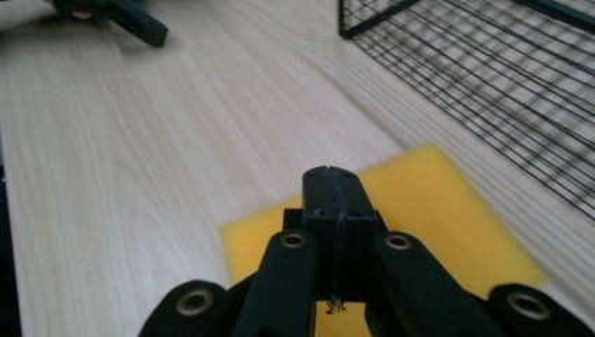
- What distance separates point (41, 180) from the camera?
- 20.2 cm
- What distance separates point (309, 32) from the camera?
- 24.3 cm
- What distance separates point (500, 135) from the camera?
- 17.2 cm
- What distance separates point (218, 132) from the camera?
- 20.2 cm
